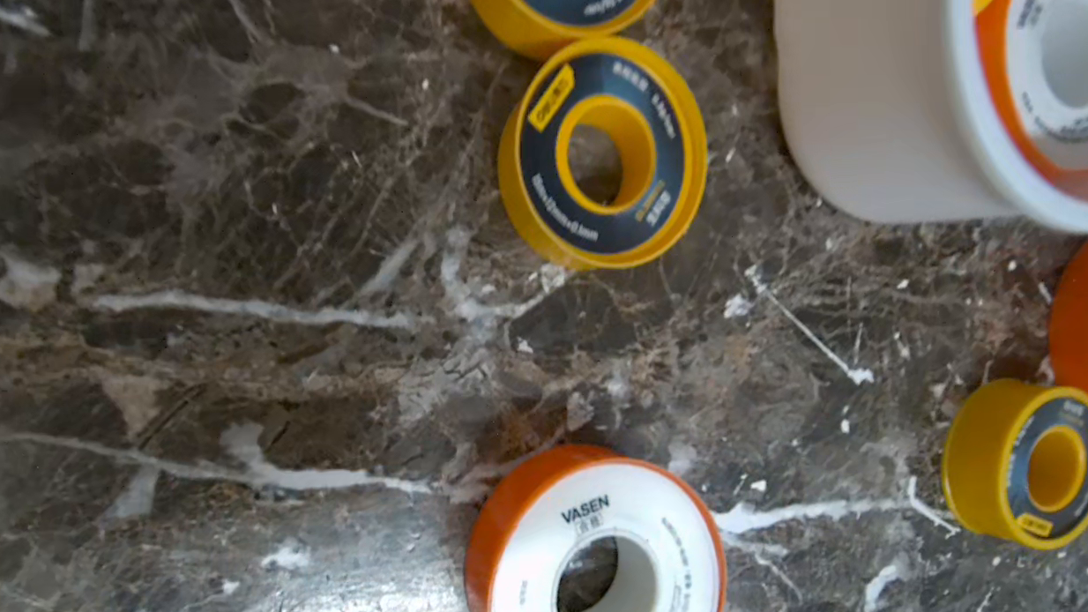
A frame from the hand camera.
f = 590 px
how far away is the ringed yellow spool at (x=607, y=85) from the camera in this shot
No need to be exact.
The depth is 16 cm.
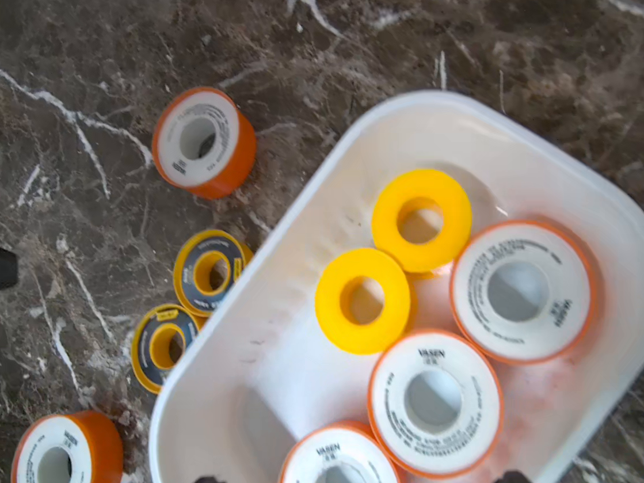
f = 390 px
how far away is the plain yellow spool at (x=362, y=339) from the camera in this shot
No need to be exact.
The depth is 22 cm.
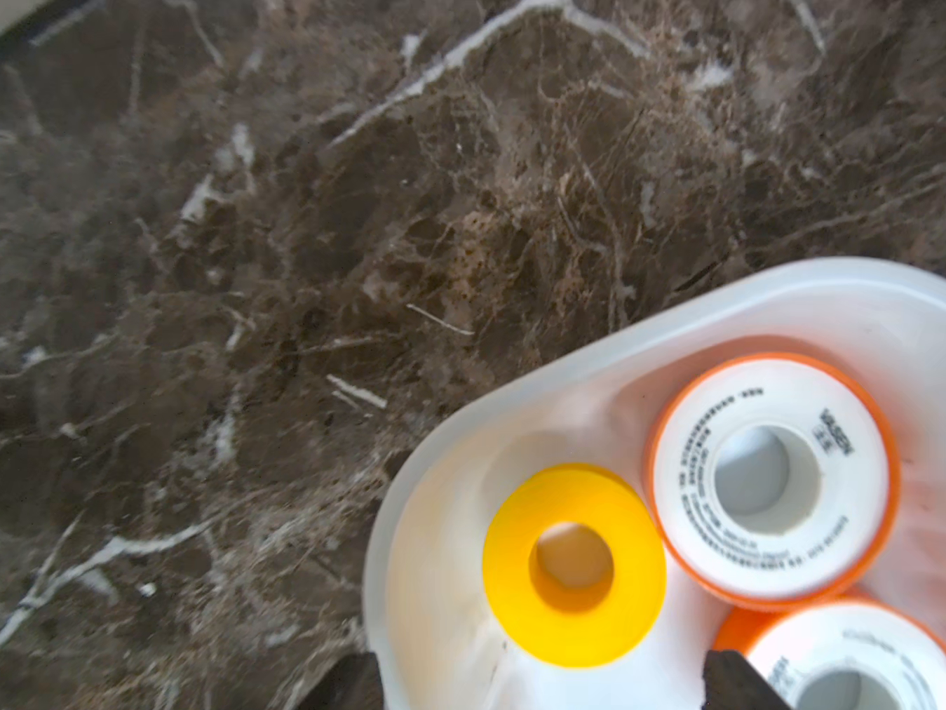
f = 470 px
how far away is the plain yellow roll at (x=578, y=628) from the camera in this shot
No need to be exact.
The depth is 15 cm.
